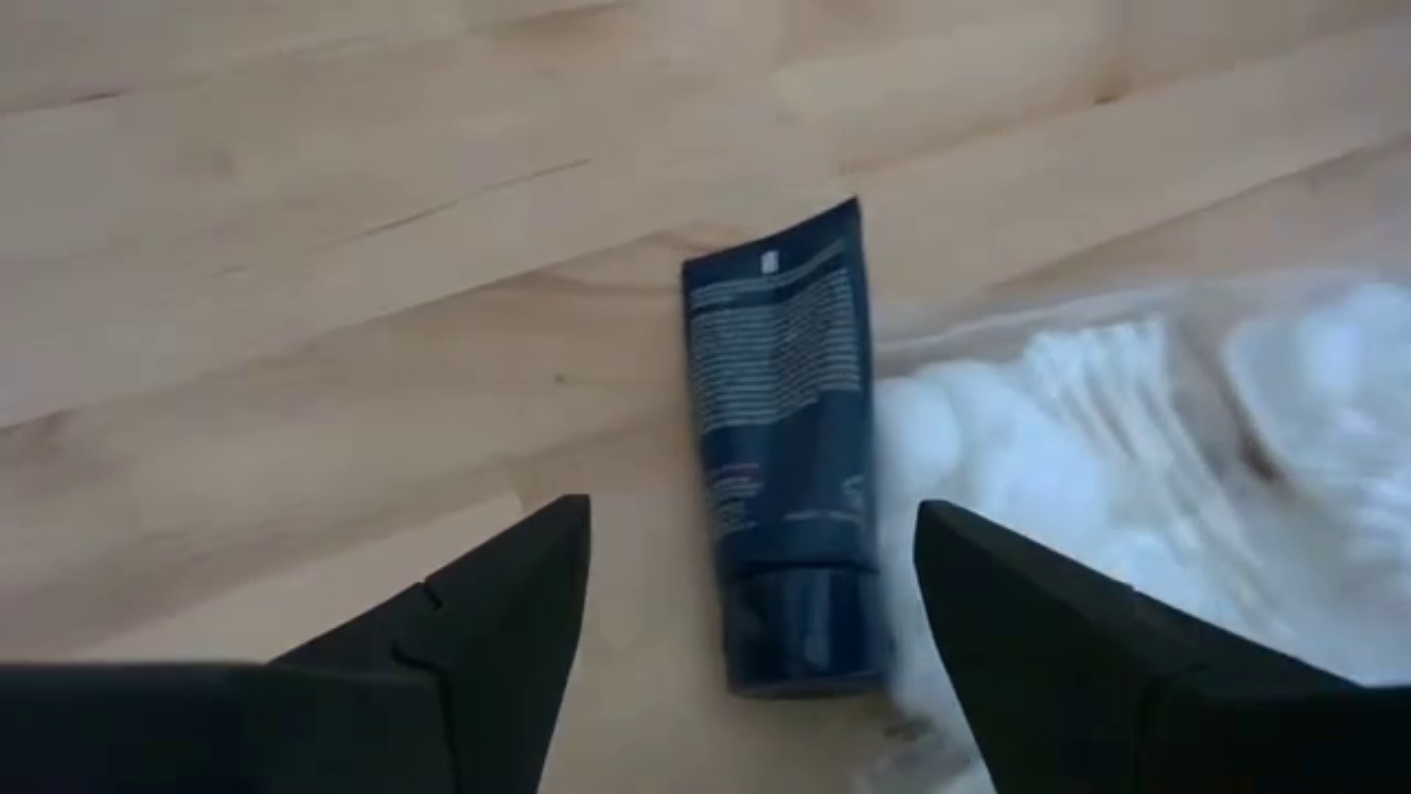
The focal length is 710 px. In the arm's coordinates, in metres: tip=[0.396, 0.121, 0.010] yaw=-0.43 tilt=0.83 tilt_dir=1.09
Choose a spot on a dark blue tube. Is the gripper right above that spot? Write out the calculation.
Dark blue tube: pixel (777, 451)
Spot straight below the gripper: (759, 532)
Gap right in the image ~ 0.004 m
Gap up in the image ~ 0.015 m
Image right, in the arm's axes = (cos(yaw), sin(yaw)) = (cos(-0.43), sin(-0.43)) = (0.909, -0.417)
Image up, in the arm's axes = (-sin(yaw), cos(yaw)) = (0.417, 0.909)
Move = gap right * image right + gap up * image up = 0.004 * (0.909, -0.417) + 0.015 * (0.417, 0.909) = (0.010, 0.012) m
New position = tip + move = (0.396, 0.121) + (0.010, 0.012) = (0.406, 0.133) m
Length of the move = sqrt(0.010**2 + 0.012**2) = 0.016 m
Lined up (within 0.02 m)? 0.016 < 0.02, so yes
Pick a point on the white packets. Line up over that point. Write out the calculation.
White packets: pixel (1103, 462)
Spot straight below the gripper: (759, 532)
Gap right in the image ~ 0.064 m
Gap up in the image ~ 0.014 m
Image right, in the arm's axes = (cos(yaw), sin(yaw)) = (cos(-0.43), sin(-0.43)) = (0.909, -0.417)
Image up, in the arm's axes = (-sin(yaw), cos(yaw)) = (0.417, 0.909)
Move = gap right * image right + gap up * image up = 0.064 * (0.909, -0.417) + 0.014 * (0.417, 0.909) = (0.064, -0.014) m
New position = tip + move = (0.396, 0.121) + (0.064, -0.014) = (0.460, 0.107) m
Length of the move = sqrt(0.064**2 + (-0.014)**2) = 0.066 m
Lined up before the move (within 0.02 m)? 0.066 >= 0.02, so no
